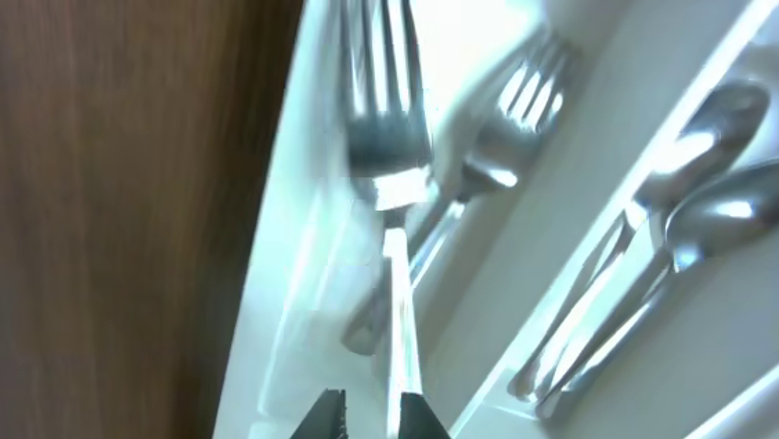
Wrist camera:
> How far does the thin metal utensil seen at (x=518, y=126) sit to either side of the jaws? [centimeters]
Estimate: 6.1 centimeters right.
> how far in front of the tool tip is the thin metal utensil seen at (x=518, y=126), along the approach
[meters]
Around 0.116 meters forward.
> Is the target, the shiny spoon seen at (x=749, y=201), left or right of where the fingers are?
Right, that's it.
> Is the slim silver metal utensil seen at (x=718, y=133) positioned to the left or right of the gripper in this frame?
Easy: right.
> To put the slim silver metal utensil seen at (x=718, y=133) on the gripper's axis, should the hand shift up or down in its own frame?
It's up.
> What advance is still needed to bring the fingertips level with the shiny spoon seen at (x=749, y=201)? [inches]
Close to 4.2 inches.
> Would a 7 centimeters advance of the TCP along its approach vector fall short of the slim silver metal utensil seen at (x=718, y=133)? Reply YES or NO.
YES
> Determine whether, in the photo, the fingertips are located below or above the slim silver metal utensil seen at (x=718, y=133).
The fingertips appear below the slim silver metal utensil seen at (x=718, y=133) in the photo.
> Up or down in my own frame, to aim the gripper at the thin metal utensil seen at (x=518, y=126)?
Go up.
